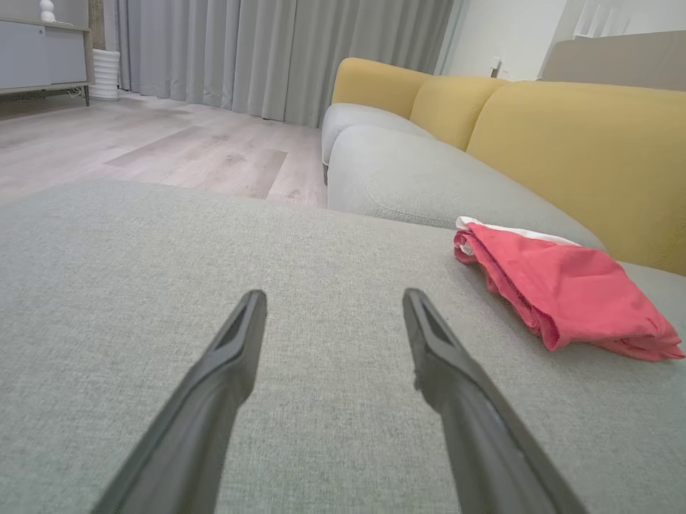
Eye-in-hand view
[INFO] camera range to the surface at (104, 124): 2089 mm.
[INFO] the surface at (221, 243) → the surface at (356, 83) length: 2724 mm.
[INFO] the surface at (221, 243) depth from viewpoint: 316 mm.
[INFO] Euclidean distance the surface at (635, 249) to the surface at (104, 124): 2598 mm.
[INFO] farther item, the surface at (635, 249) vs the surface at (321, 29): The surface at (321, 29).
